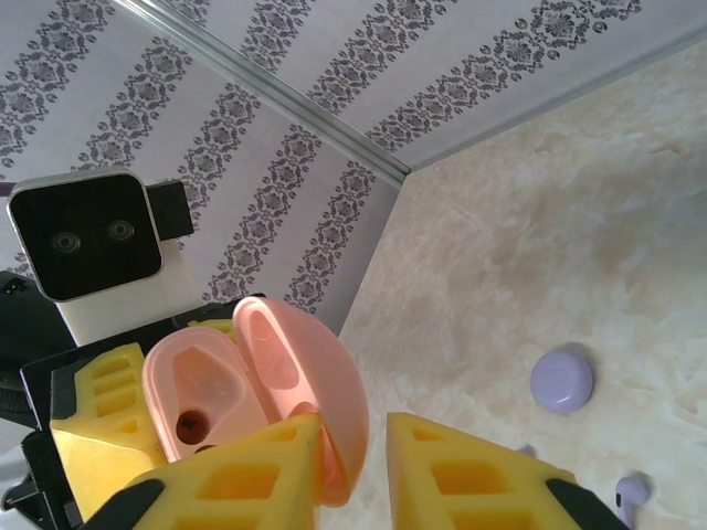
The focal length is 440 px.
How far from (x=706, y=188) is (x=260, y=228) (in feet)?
2.14

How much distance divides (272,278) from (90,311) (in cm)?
65.2

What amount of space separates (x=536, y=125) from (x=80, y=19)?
0.73m

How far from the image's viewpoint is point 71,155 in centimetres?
68.4

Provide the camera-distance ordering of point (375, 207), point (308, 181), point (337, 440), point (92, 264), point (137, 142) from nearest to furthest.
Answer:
1. point (337, 440)
2. point (92, 264)
3. point (137, 142)
4. point (308, 181)
5. point (375, 207)

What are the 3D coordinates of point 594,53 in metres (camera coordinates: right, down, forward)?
(0.272, -0.244, 0.485)

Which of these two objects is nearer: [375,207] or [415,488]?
[415,488]

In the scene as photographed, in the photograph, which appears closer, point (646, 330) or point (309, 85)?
point (646, 330)

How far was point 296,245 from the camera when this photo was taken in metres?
0.83

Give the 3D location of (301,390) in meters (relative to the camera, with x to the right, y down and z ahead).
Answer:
(-0.011, 0.026, 0.093)

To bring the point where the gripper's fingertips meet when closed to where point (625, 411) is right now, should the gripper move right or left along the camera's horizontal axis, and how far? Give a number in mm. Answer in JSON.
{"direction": "right", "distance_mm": 189}

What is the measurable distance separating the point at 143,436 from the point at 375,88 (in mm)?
702

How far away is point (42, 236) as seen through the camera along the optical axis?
5.79 inches

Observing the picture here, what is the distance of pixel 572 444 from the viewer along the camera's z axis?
0.32 meters

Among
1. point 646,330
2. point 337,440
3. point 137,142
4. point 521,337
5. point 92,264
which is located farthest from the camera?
point 137,142

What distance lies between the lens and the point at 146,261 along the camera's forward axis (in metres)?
0.17

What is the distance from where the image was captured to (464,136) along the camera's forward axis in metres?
0.72

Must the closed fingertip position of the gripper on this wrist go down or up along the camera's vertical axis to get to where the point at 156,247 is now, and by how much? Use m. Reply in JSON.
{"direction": "up", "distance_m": 0.044}

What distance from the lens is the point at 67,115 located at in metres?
0.68

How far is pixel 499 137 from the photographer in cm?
61.9

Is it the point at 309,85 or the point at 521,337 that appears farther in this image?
the point at 309,85

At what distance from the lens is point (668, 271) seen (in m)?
0.32

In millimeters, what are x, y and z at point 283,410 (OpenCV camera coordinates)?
(-16, 33, 101)

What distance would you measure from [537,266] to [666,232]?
0.12 metres

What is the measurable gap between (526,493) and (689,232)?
347mm

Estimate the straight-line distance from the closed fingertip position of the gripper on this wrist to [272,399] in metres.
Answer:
0.02

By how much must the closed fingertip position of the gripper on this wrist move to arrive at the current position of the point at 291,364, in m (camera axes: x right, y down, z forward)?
(-0.015, -0.014, 0.003)
